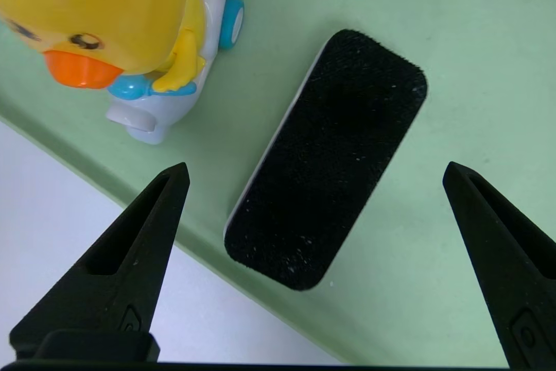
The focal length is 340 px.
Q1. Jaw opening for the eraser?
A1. 5.4 centimetres.

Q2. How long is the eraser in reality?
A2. 12.1 centimetres.

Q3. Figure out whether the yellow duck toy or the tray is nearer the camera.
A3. The yellow duck toy.

